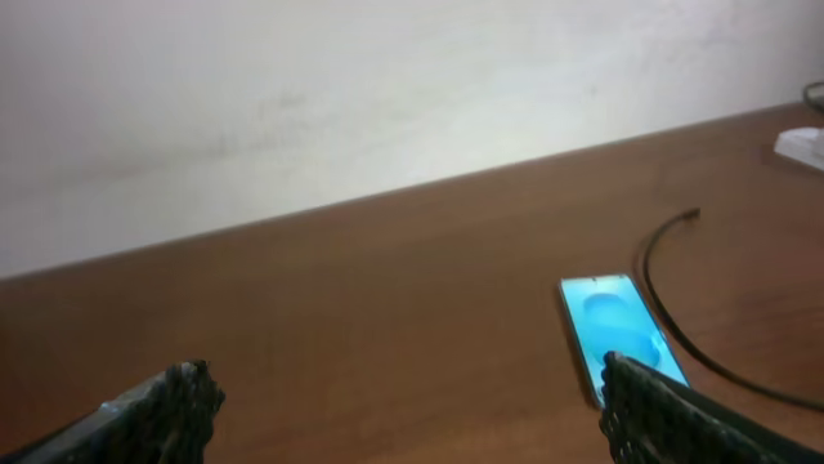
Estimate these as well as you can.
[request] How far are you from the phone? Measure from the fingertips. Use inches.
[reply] Around 13.1 inches
